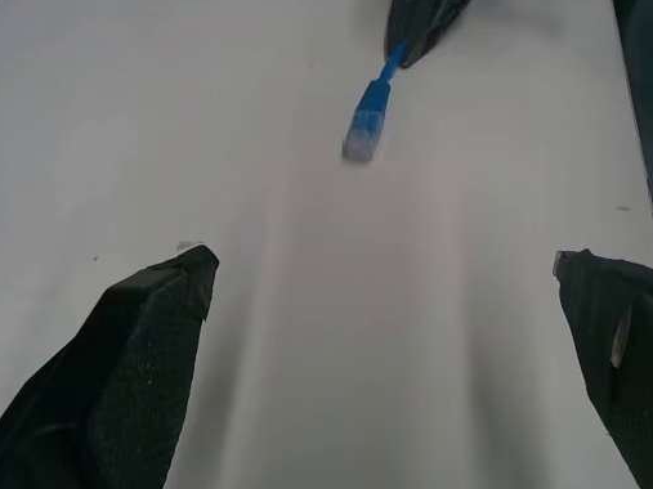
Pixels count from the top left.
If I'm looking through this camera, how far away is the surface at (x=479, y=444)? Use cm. Approx. 14.1 centimeters.
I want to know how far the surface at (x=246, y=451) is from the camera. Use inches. Approx. 5.8 inches.
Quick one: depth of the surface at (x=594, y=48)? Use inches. Approx. 8.5 inches.
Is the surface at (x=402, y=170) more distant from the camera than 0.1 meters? Yes.
